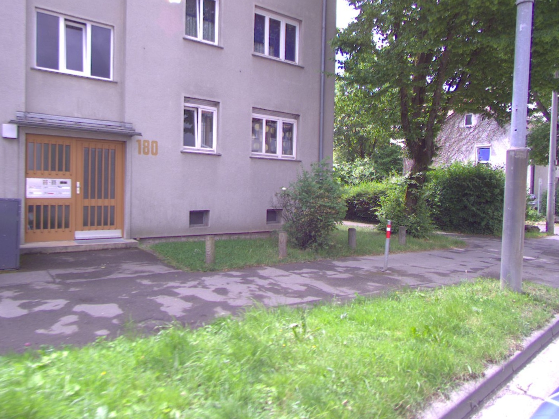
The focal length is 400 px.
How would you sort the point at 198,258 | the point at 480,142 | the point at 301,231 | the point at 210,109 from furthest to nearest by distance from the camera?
the point at 480,142, the point at 210,109, the point at 301,231, the point at 198,258

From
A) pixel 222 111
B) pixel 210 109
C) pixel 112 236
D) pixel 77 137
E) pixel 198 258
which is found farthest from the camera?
pixel 210 109

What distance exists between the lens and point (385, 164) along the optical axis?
136 ft

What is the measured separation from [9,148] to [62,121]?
42.0 inches

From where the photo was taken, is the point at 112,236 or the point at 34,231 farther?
the point at 34,231

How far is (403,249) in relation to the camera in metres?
9.94

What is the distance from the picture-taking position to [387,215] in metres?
12.8

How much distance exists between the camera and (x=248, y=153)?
34.4 feet

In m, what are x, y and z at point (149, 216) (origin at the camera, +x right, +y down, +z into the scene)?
(-2.92, 0.15, 8.86)

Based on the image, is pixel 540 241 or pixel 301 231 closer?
pixel 301 231

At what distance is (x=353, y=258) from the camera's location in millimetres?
8279

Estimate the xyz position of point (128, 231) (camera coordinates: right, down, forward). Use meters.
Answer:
(-3.28, 0.47, 8.48)

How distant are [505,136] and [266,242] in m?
29.9

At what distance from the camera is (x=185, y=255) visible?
7220 millimetres

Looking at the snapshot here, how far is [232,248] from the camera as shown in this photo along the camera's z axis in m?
8.05

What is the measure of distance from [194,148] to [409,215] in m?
6.72

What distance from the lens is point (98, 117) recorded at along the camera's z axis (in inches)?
323

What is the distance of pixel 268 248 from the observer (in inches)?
329

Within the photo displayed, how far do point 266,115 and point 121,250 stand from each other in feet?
17.8

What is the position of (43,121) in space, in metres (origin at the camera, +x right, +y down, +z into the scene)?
(-4.40, -1.57, 7.07)

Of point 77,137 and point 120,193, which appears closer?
point 77,137

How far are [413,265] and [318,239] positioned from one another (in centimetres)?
191

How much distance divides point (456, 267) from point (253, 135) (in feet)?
19.3
